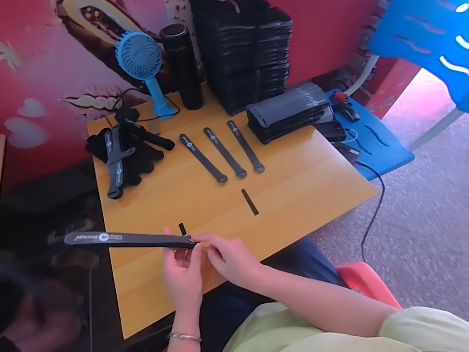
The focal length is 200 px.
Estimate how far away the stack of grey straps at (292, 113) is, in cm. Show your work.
Opposite edges: (249, 128), (326, 95)
True span ≈ 22.7 cm
Apparent span = √((326 - 249)² + (128 - 95)²) = 84 px
Depth = focal length · true span / apparent span = 200 · 22.7 / 84 = 54.0 cm
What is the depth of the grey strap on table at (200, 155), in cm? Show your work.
Opposite edges: (179, 136), (225, 182)
True span ≈ 17.2 cm
Apparent span = √((225 - 179)² + (182 - 136)²) = 65 px
Depth = focal length · true span / apparent span = 200 · 17.2 / 65 = 52.9 cm
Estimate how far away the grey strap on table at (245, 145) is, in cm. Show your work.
Opposite edges: (227, 121), (262, 172)
True span ≈ 16.8 cm
Apparent span = √((262 - 227)² + (172 - 121)²) = 62 px
Depth = focal length · true span / apparent span = 200 · 16.8 / 62 = 54.2 cm
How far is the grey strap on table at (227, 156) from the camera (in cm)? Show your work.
Opposite edges: (204, 129), (244, 177)
True span ≈ 16.9 cm
Apparent span = √((244 - 204)² + (177 - 129)²) = 62 px
Depth = focal length · true span / apparent span = 200 · 16.9 / 62 = 54.5 cm
